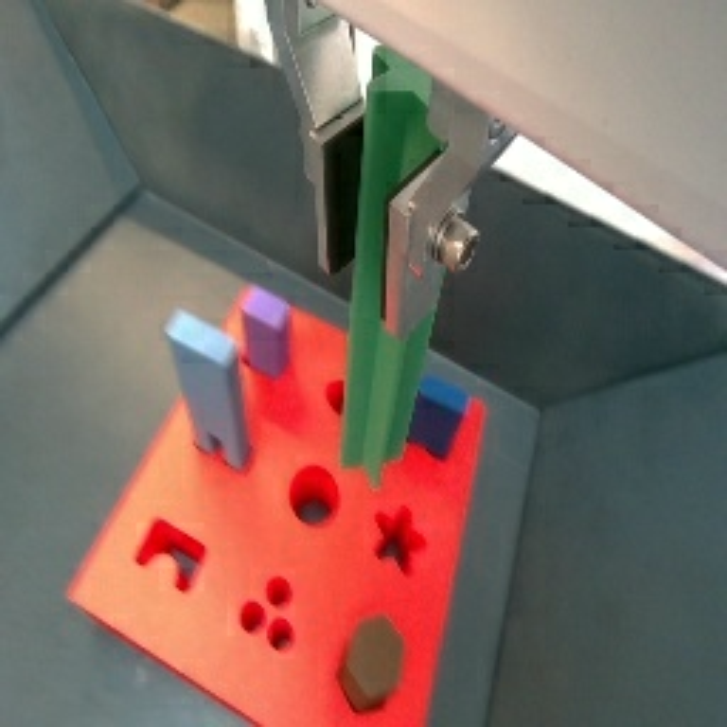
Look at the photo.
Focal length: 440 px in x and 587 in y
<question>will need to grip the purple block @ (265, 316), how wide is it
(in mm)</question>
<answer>34 millimeters</answer>
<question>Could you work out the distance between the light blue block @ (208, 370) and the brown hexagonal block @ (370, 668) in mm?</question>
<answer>154 millimeters</answer>
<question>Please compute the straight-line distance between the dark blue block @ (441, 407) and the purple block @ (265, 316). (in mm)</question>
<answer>139 millimeters</answer>
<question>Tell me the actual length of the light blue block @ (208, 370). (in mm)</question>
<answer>95 millimeters</answer>
